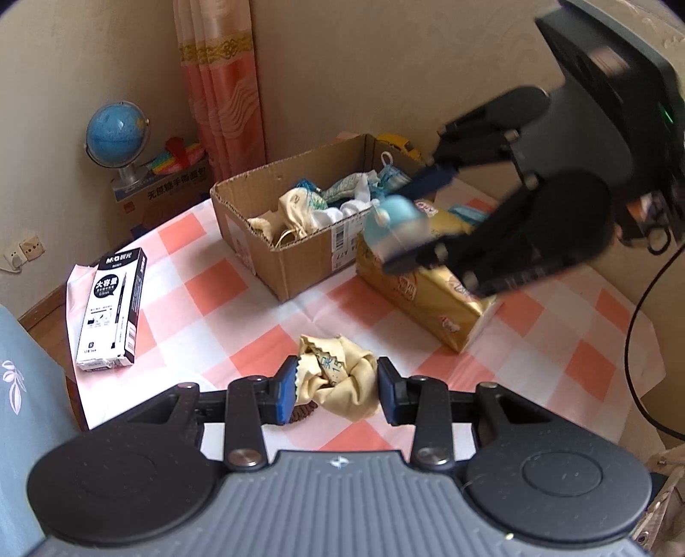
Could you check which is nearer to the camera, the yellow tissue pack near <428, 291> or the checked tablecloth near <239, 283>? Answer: yellow tissue pack
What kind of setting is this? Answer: It is an indoor room with a covered table near a wall and a curtain.
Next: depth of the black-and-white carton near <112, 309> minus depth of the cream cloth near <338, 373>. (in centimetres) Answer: 13.1
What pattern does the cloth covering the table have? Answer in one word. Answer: Checked
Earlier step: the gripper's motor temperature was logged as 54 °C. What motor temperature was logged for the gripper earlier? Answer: 54 °C
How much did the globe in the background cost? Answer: Can't tell from the photo.
